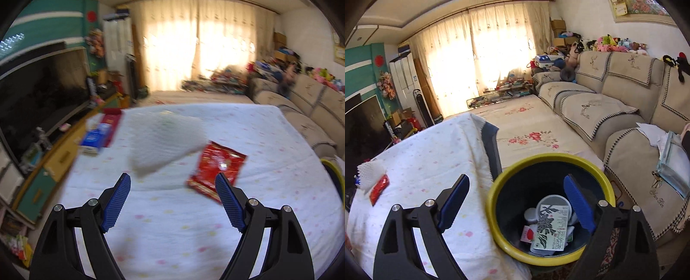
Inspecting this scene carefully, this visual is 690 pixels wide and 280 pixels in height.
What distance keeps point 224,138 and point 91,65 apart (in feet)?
7.71

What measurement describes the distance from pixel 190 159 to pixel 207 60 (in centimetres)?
262.3

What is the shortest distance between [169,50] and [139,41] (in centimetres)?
64.2

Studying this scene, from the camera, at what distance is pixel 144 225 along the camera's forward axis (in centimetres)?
14.1

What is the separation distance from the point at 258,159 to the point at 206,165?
0.371 feet

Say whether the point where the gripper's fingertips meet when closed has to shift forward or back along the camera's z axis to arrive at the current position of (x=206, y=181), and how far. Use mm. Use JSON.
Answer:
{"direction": "forward", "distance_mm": 53}

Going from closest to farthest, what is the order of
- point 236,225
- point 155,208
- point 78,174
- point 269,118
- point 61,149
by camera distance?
point 236,225 < point 155,208 < point 78,174 < point 269,118 < point 61,149

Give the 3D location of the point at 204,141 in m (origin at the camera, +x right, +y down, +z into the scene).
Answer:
(0.064, -0.002, 0.250)

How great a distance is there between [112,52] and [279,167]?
255.7cm

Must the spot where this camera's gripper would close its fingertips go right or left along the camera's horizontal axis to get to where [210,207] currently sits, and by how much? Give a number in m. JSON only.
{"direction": "right", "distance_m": 0.054}

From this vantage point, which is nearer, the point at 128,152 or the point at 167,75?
the point at 128,152

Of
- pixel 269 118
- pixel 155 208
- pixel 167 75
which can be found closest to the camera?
pixel 155 208

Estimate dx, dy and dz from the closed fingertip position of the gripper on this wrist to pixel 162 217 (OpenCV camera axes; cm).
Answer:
(-1.1, 6.2, 2.0)

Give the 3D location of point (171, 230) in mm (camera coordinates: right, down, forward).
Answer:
(0, 109, 136)

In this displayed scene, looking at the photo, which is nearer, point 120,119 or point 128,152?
point 128,152

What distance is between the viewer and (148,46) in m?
2.10

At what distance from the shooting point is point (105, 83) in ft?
5.42

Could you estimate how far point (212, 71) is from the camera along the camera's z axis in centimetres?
229.6

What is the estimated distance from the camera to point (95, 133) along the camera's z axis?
0.26 m

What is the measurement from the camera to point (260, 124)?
30.5cm

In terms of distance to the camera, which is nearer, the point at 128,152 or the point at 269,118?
the point at 128,152

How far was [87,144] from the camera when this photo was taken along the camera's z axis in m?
0.24

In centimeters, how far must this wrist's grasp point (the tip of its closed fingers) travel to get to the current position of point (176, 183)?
6.8

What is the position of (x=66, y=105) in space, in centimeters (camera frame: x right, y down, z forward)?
(-126.1, -44.1, 119.3)

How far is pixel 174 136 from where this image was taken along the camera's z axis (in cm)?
23.4

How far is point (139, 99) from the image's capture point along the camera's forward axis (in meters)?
2.30

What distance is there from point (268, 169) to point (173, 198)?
0.18 metres
